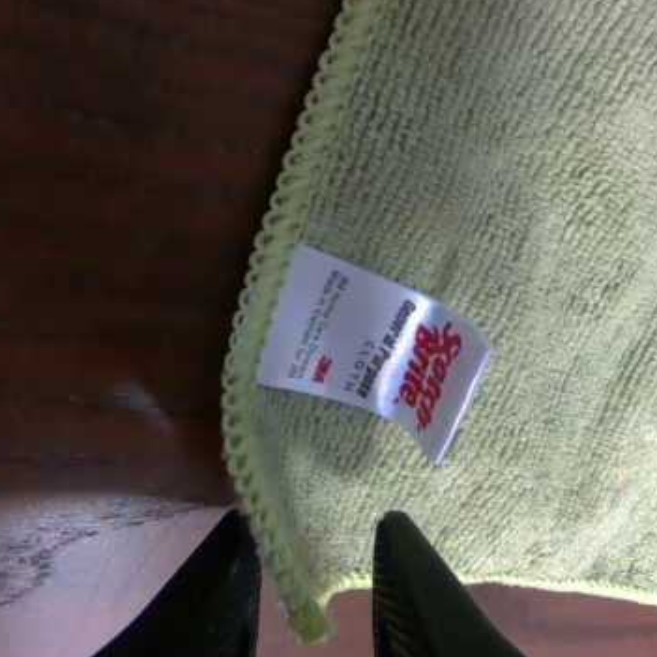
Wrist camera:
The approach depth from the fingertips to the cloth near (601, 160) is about 3.6 centimeters.
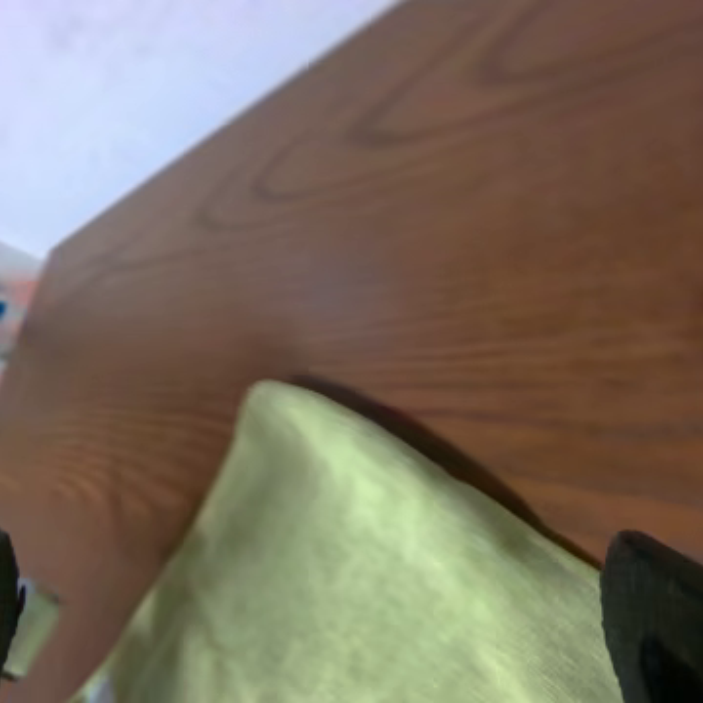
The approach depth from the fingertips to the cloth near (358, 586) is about 12.0 centimeters.
